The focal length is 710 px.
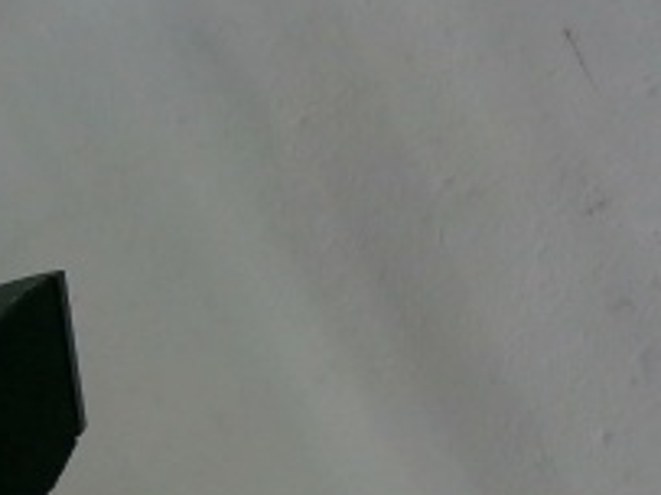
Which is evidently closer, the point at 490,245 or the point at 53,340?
the point at 53,340

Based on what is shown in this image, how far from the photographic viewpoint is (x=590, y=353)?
0.191 meters

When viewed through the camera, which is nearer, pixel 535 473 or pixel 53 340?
pixel 53 340

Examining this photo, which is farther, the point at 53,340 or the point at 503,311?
the point at 503,311

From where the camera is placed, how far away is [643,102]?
181 millimetres

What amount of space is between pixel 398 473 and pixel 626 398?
66 mm

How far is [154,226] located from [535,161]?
10.2 cm

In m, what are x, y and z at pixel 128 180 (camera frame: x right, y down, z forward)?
(-0.054, -0.018, 0.190)

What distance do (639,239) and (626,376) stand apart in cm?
3.8

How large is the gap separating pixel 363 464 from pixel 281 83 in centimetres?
10.7

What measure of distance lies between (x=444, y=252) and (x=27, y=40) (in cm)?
12.3

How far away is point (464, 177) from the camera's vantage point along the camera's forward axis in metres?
0.186

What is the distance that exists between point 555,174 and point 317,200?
0.063 metres

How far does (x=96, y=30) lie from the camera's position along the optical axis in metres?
0.184

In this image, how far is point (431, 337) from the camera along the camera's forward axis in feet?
0.631

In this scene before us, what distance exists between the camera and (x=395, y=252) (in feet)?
0.621

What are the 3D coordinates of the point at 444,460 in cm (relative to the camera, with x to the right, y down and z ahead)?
(3.2, 6.0, 19.8)

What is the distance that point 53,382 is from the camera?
9.5 cm

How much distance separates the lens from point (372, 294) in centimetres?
19.1

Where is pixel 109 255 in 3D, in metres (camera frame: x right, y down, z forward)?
(-0.060, 0.002, 0.193)

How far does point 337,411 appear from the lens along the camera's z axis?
0.197m
